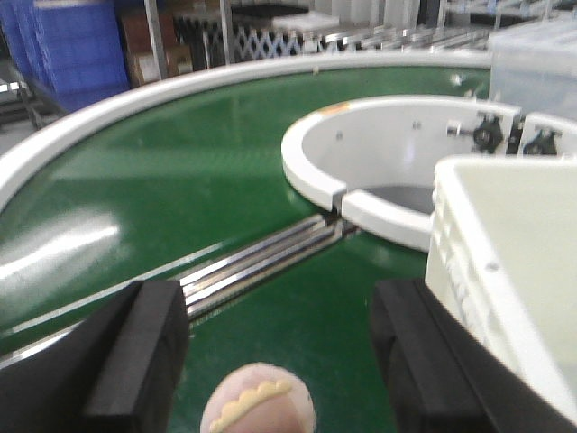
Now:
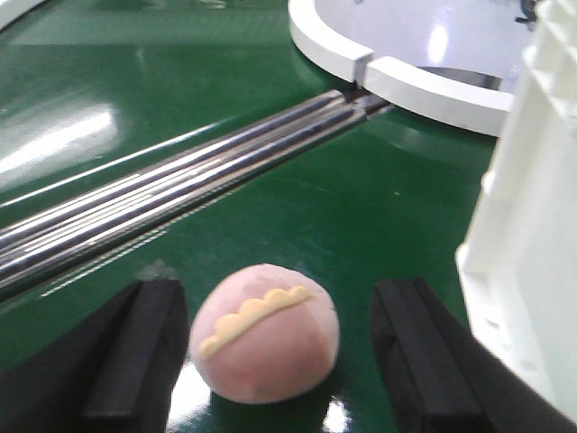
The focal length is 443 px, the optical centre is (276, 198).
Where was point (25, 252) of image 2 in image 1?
hidden
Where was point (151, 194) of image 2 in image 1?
hidden
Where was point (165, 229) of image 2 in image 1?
hidden
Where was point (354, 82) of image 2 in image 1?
[333, 209]
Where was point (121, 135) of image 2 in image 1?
[141, 254]
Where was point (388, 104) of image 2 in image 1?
[361, 226]
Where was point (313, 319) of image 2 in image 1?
[293, 405]
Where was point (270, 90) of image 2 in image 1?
[265, 215]
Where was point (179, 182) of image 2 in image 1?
[188, 295]
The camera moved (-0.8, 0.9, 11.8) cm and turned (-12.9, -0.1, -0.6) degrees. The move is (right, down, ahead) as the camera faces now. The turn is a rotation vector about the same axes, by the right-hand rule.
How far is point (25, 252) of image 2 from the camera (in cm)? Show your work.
In image 1: hidden, so can't triangulate
Estimated depth ≈ 39.6 cm
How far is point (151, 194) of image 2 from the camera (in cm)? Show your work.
In image 1: hidden, so can't triangulate
Estimated depth ≈ 44.8 cm
